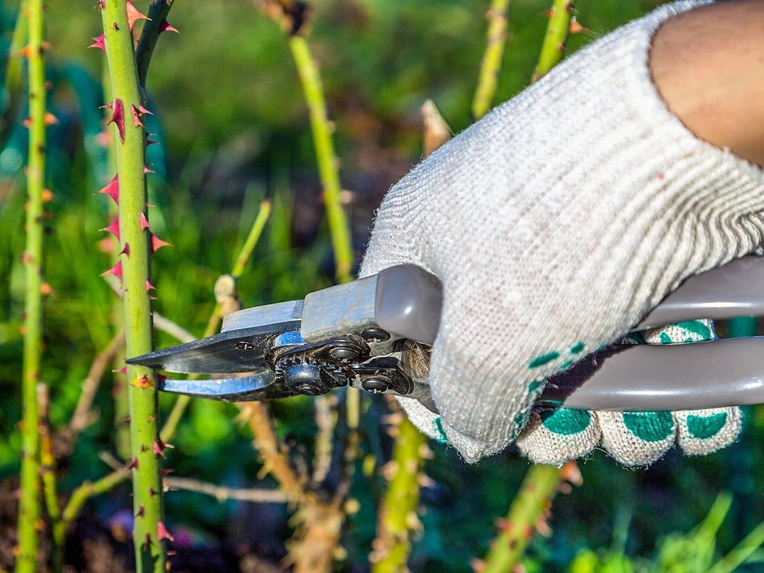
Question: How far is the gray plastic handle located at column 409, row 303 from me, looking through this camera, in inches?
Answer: 13.7 inches

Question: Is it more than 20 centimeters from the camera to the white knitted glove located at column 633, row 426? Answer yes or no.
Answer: yes

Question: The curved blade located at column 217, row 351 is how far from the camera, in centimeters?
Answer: 38.1 centimeters

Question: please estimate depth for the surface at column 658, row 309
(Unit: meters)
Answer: 0.355 meters

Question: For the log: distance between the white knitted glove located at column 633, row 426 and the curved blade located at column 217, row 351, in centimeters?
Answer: 13.5 centimeters

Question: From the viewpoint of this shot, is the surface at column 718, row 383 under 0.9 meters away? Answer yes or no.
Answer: yes

